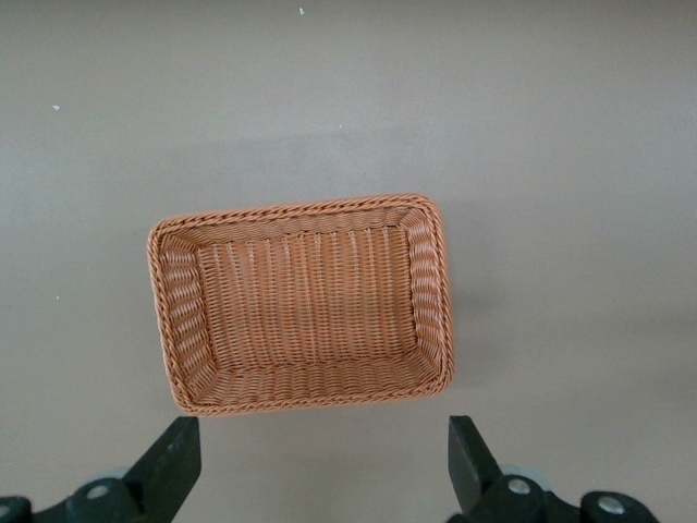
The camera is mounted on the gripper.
(1) I'm wondering whether the brown basket is less wide than 5 inches. (Y/N)
Solution: N
(2) The brown basket length, in inches?
Solution: ~13.5 inches
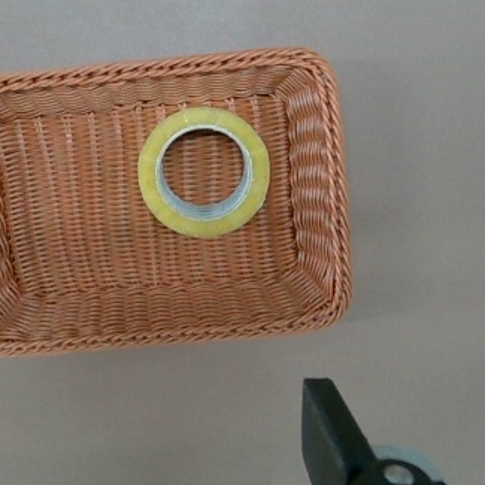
(3) I'm wondering whether the tape is less wide than 2 inches. (Y/N)
Solution: N
